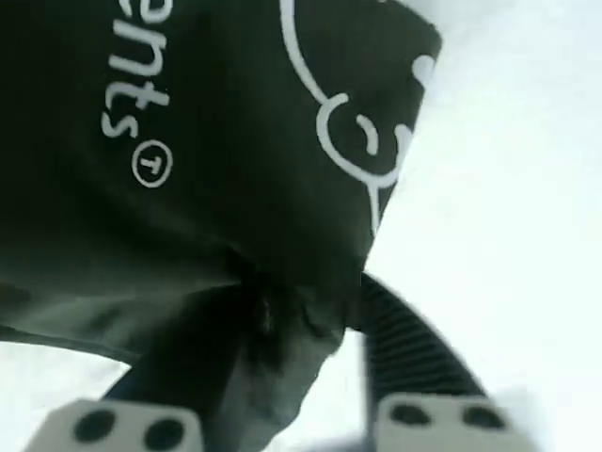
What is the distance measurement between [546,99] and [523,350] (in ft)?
0.38

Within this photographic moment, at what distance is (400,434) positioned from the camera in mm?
70

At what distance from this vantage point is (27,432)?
175 mm

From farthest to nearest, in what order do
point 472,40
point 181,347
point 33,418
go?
point 33,418 → point 472,40 → point 181,347

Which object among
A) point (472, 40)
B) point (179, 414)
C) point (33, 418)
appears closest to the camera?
point (179, 414)

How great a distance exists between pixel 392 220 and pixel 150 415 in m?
0.12

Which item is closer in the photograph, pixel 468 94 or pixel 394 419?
pixel 394 419

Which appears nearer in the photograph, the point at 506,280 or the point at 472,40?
the point at 472,40

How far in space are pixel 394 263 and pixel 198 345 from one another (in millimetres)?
96

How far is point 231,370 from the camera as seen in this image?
0.09 m

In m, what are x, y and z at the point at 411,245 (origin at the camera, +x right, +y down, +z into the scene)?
(0.041, 0.008, 0.170)

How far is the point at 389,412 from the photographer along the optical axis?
0.07 metres

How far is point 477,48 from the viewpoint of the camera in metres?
0.14

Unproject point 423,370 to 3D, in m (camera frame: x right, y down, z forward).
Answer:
(0.024, 0.031, 0.090)

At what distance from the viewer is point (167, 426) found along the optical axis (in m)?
0.07

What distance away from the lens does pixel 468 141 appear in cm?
15.8

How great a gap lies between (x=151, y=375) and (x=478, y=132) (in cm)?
13.4

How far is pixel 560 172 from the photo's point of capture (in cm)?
16.9

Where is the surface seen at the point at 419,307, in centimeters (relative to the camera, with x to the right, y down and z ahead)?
(4.7, 3.5, 18.3)

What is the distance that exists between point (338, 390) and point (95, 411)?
13.5 centimetres

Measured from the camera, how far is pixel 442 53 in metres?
0.14

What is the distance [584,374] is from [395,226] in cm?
13.7

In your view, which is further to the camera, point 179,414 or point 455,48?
point 455,48
